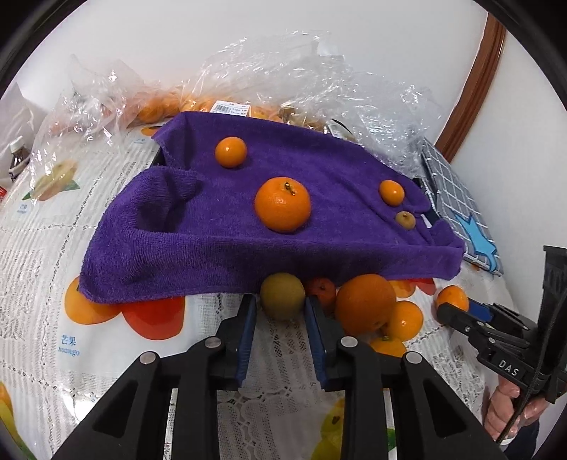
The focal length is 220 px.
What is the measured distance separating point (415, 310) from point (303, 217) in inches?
4.21

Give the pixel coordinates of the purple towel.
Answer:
[213,230]

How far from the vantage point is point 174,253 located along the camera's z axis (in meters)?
0.10

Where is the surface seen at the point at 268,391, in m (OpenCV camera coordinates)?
(-0.006, 0.077, 0.097)

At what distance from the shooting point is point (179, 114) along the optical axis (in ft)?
0.66

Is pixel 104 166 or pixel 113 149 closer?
pixel 104 166

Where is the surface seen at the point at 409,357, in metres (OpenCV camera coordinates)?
(0.050, 0.043, 0.065)

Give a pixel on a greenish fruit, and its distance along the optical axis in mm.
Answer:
(282, 294), 113 mm

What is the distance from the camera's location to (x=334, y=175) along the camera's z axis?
25.8 cm

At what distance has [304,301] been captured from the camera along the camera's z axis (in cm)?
11.7

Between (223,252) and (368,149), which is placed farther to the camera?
(368,149)

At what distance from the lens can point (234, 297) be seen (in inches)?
5.10

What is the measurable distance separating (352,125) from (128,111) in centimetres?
33.2

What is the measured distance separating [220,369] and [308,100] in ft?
1.28

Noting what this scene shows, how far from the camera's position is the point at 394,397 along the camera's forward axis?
0.06m

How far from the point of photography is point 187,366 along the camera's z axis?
62mm

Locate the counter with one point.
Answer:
(53, 248)

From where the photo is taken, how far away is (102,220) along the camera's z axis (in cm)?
9.9

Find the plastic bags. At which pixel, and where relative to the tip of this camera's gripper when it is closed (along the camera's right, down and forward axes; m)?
(301, 71), offset (0.039, -0.346, 0.165)

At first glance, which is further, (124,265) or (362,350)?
(124,265)
